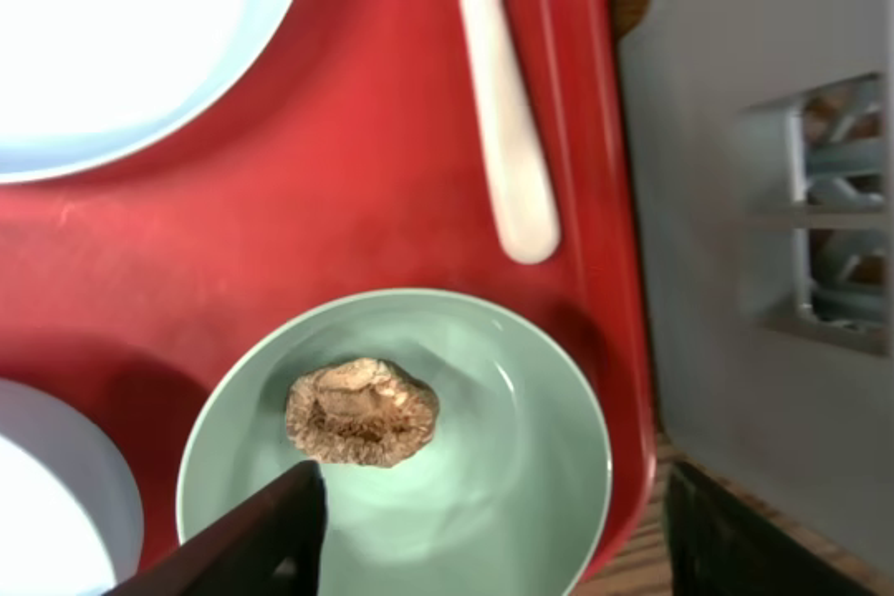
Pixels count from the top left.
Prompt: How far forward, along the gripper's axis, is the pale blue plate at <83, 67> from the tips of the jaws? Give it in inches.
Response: 3.8 in

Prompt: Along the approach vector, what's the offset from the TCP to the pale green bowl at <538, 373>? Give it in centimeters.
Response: 7.5 cm

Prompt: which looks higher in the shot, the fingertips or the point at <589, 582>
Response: The fingertips

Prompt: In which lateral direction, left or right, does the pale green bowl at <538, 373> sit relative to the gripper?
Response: Right

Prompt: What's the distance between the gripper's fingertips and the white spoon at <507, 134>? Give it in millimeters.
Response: 120 mm

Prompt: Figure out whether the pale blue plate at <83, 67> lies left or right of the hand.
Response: Left

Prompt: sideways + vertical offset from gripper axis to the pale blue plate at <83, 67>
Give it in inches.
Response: 4.7 in to the left, then 2.6 in up

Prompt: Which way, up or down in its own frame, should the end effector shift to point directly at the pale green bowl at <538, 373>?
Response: Down

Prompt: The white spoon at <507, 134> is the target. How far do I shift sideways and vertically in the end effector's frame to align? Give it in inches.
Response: 0.1 in to the right, then 1.7 in up

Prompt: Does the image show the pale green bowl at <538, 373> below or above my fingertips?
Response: Above

